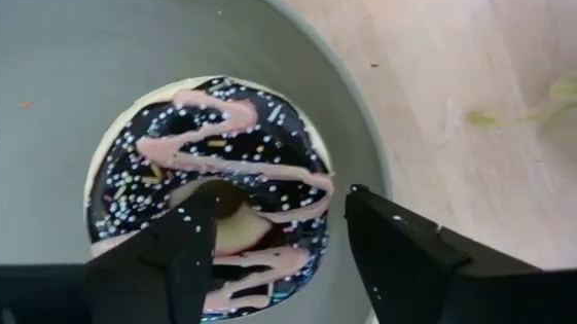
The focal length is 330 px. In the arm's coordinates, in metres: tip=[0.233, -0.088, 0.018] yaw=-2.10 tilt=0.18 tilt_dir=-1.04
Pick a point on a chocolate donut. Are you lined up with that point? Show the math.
Chocolate donut: pixel (217, 195)
Going straight down, the gripper lands at: (281, 197)
Gap right in the image ≈ -0.020 m
Gap up in the image ≈ 0.003 m
Image right, in the arm's axes = (cos(yaw), sin(yaw)) = (cos(-2.10), sin(-2.10)) = (-0.505, -0.863)
Image up, in the arm's axes = (-sin(yaw), cos(yaw)) = (0.863, -0.505)
Move = gap right × image right + gap up × image up = -0.020 × (-0.505, -0.863) + 0.003 × (0.863, -0.505) = (0.013, 0.016) m
Target = tip + move = (0.233, -0.088) + (0.013, 0.016) = (0.246, -0.072) m
Distance to move = √(0.013² + 0.016²) = 0.021 m
Lined up (within 0.02 m)? 0.021 ≥ 0.02, so no
